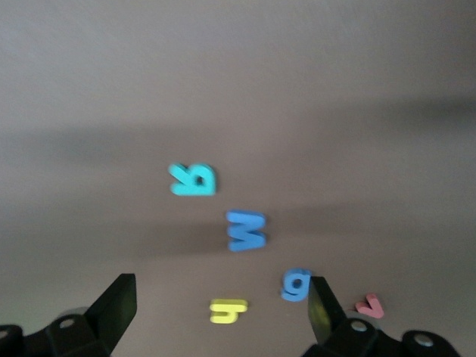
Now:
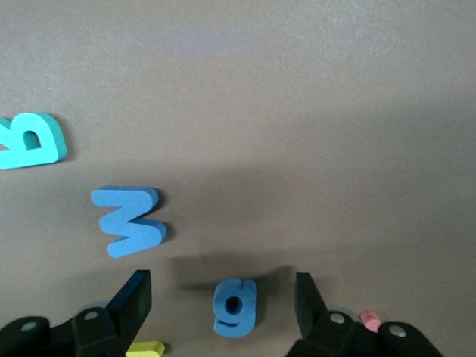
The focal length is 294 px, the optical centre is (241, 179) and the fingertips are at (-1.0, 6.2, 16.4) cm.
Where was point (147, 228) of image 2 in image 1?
[256, 236]
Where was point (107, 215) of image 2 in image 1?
[235, 228]
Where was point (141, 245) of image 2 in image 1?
[251, 245]
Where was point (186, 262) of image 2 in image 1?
[273, 256]
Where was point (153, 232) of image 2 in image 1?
[259, 239]
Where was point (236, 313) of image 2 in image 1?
[297, 288]
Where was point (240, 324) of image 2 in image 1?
[298, 294]
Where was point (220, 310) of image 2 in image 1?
[287, 285]
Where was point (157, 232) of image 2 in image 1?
[261, 239]
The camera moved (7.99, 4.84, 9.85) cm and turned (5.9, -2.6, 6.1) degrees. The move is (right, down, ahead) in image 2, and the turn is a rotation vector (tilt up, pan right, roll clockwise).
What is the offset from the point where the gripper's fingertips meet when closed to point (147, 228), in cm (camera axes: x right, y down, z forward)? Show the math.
In image 1: (256, 236)
Lens distortion: small
With the camera's turn undone = (256, 236) rotated by (-5.9, 2.6, -6.1) degrees = (278, 266)
Shift in x = 278 − 147 = 131 px
Pixels from centre = 278 − 241 = 37 px
Depth = (focal length × move right − pixels from centre × move ahead) / shift = (294 × 7.99 − 37 × 9.85) / 131 = (2349.06 − 364.45) / 131 = 1984.61 / 131 = 15.1 cm
Right of the camera = (x − centre x) × depth / focal length = (147 − 241) × 15.1 / 294 = -4.8 cm
Down from the camera = (y − centre y) × depth / focal length = (228 − 179) × 15.1 / 294 = 2.5 cm
From the fingertips = (right, down, depth) − fingertips = (-4.8, 2.5, 15.1) − (-1.0, 6.2, 16.4) = (-3.8, -3.7, -1.3) cm
Would the fingertips close on that exact spot? no
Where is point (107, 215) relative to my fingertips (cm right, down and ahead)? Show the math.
In image 1: (235, 228)
Lens distortion: small
With the camera's turn undone = (235, 228) rotated by (-5.9, 2.6, -6.1) degrees = (255, 259)
Shift in x = 255 − 107 = 148 px
Pixels from centre = 255 − 241 = 14 px
Depth = (focal length × move right − pixels from centre × move ahead) / shift = (294 × 7.99 − 14 × 9.85) / 148 = (2349.06 − 137.9) / 148 = 2211.16 / 148 = 14.9 cm
Right of the camera = (x − centre x) × depth / focal length = (107 − 241) × 14.9 / 294 = -6.8 cm
Down from the camera = (y − centre y) × depth / focal length = (215 − 179) × 14.9 / 294 = 1.8 cm
From the fingertips = (right, down, depth) − fingertips = (-6.8, 1.8, 14.9) − (-1.0, 6.2, 16.4) = (-5.8, -4.4, -1.5) cm
Would the fingertips close on that exact spot? no
